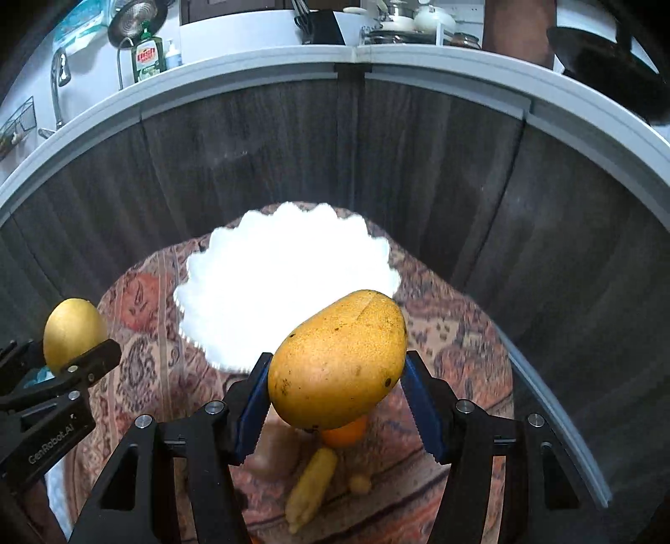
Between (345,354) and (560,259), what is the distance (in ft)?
1.038

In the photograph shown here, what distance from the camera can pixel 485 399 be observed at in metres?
0.255

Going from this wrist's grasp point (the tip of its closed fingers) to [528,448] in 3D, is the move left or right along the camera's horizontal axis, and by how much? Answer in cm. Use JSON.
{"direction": "right", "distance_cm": 5.2}

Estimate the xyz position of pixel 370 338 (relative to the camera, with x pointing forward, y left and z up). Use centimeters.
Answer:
(9.9, -1.3, -2.0)

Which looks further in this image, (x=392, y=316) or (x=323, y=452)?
(x=323, y=452)

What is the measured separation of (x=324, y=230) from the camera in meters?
0.397

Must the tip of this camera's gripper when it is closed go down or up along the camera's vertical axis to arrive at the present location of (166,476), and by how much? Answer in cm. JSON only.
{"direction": "down", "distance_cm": 1.8}

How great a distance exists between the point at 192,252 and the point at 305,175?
0.304 meters

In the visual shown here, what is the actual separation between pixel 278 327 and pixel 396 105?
42.2 centimetres

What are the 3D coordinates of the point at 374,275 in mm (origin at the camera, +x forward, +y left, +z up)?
(336, -48, 15)

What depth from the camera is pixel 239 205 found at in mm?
526

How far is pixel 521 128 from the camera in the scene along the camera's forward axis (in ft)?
0.680

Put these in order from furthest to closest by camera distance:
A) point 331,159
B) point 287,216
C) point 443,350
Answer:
point 331,159
point 287,216
point 443,350

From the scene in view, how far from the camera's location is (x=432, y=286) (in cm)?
37.8

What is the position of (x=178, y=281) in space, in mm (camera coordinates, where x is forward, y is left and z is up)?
(381, 274, 10)

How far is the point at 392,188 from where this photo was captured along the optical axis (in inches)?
19.48

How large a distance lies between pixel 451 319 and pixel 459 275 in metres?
0.123

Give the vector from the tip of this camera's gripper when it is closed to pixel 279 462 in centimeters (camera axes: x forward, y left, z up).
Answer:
(5.8, 5.4, -11.9)

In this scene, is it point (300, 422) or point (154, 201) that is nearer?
point (300, 422)

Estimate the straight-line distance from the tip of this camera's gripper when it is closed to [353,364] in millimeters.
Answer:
39

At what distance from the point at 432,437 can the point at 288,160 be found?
56.5 cm

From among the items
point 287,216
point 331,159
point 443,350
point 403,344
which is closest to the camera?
point 403,344

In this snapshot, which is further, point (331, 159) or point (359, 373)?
point (331, 159)

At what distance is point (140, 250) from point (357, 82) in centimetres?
60.7

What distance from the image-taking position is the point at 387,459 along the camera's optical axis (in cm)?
22.1

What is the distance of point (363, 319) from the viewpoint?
0.345 ft

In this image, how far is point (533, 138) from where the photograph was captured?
0.201 meters
